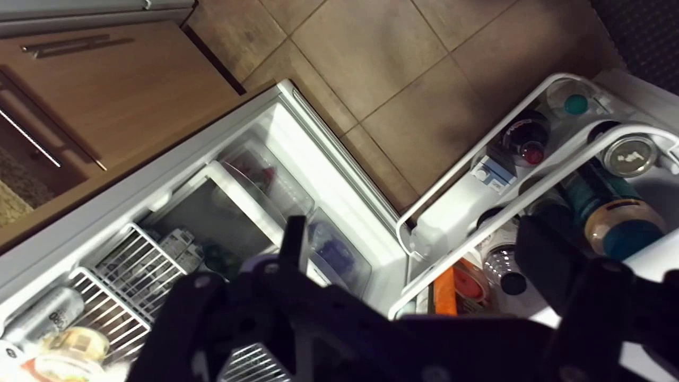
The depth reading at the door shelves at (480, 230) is 731mm.
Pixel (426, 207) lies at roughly 1269mm from the camera.
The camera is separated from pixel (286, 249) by 130mm.
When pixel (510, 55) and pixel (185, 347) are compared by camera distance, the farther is pixel (510, 55).
